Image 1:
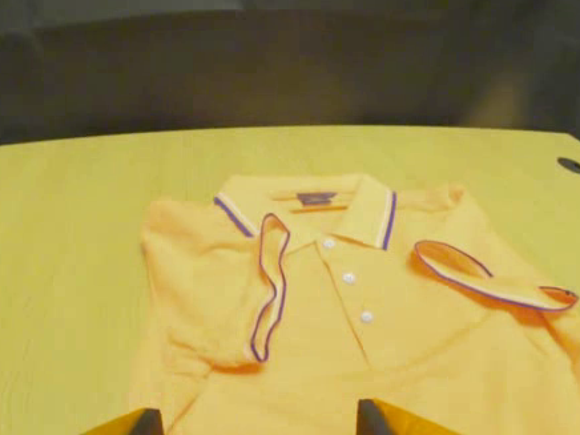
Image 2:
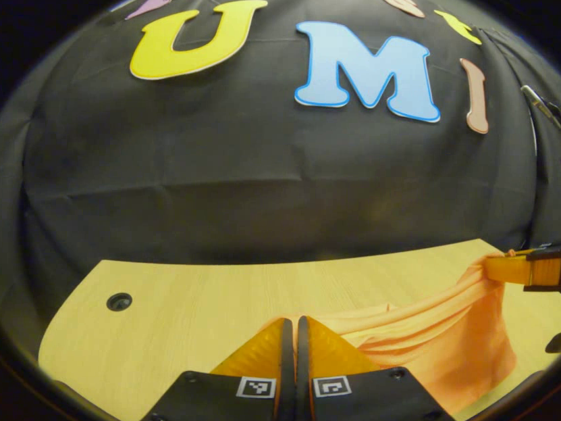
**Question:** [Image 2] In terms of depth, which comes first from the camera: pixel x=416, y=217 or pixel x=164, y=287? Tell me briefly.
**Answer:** Pixel x=164, y=287 is closest.

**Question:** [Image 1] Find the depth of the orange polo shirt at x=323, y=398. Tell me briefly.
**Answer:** Looks like 9 inches.

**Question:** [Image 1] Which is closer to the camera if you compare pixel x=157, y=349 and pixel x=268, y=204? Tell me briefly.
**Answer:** Closer: pixel x=157, y=349

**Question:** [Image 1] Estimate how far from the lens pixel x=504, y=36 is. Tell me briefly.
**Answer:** 23 inches.

